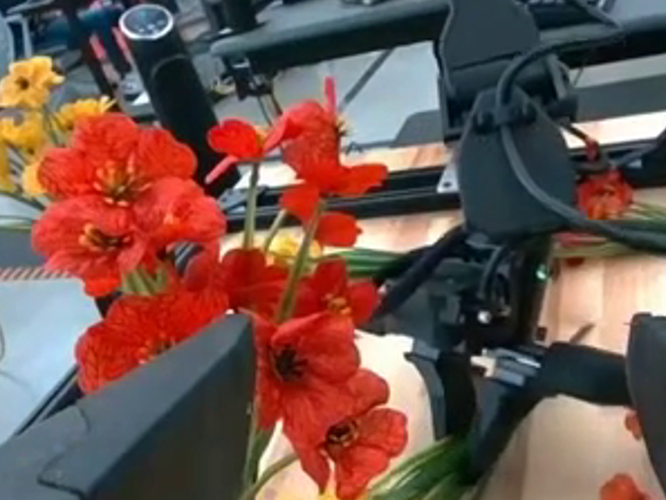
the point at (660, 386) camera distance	94 millimeters
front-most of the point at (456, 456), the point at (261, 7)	the point at (456, 456)
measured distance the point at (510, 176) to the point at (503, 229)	27 millimeters
